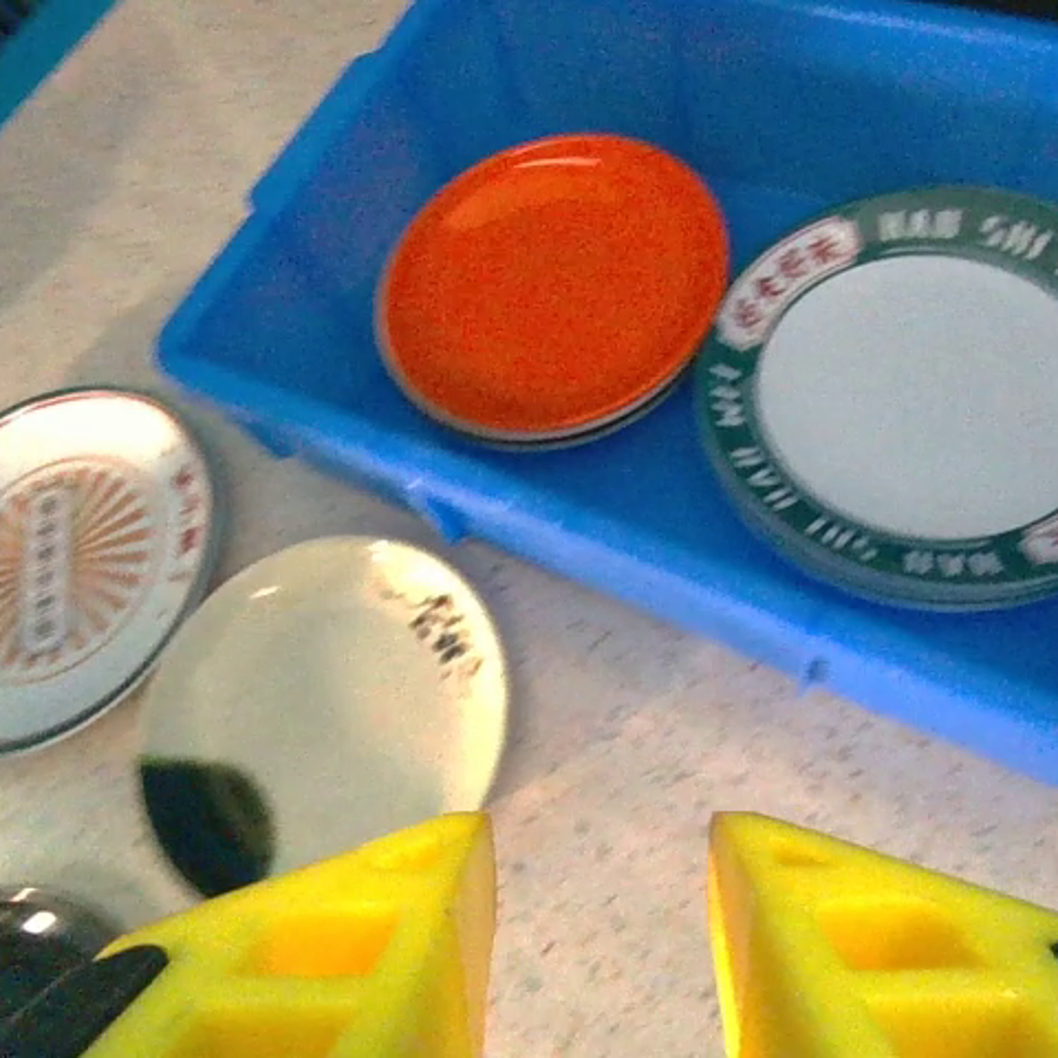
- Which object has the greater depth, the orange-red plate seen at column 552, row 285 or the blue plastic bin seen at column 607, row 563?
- the orange-red plate
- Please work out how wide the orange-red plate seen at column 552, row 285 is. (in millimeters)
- 152 millimeters
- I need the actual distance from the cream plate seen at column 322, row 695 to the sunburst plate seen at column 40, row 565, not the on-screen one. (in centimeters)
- 16.1 centimeters
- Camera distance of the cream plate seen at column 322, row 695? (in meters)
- 0.350 meters
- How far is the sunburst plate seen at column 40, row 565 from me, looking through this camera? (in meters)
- 0.396 meters
